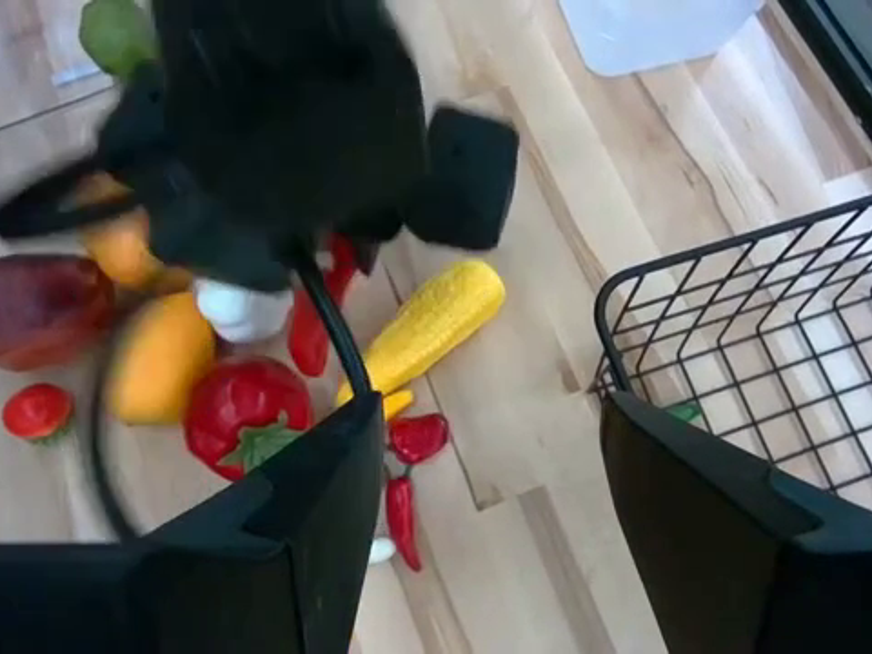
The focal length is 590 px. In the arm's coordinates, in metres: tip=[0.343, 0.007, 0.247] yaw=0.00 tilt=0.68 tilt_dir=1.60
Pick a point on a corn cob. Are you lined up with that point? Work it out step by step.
Corn cob: pixel (426, 327)
Going straight down, the gripper lands at: (483, 486)
Gap right in the picture: about -0.032 m
Gap up in the picture: about 0.087 m
Picture right, in the arm's axes = (cos(yaw), sin(yaw)) = (cos(0.00), sin(0.00)) = (1.000, 0.000)
Picture up, in the arm's axes = (-sin(yaw), cos(yaw)) = (0.000, 1.000)
Move = gap right * picture right + gap up * picture up = -0.032 * (1.000, 0.000) + 0.087 * (0.000, 1.000) = (-0.032, 0.087) m
Target = tip + move = (0.343, 0.007) + (-0.032, 0.087) = (0.311, 0.094) m
Length of the move = sqrt((-0.032)^2 + 0.087^2) = 0.093 m
Lined up (within 0.02 m)? 0.093 >= 0.02, so no
